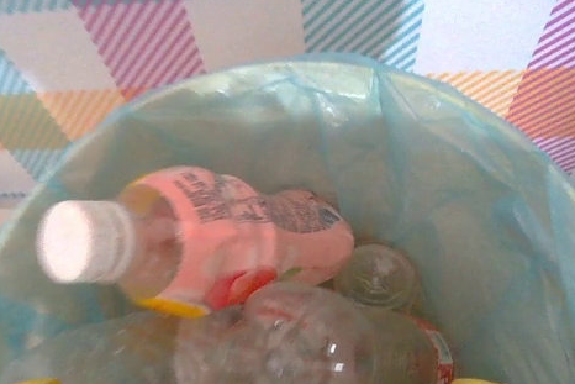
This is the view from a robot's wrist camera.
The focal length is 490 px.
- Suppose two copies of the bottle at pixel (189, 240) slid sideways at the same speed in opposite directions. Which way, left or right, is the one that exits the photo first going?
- Left.
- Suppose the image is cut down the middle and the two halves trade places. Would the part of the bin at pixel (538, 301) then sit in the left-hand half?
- Yes.
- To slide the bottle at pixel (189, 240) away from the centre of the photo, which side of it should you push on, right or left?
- Right.
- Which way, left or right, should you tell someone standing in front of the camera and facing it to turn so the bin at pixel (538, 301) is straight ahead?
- Left.
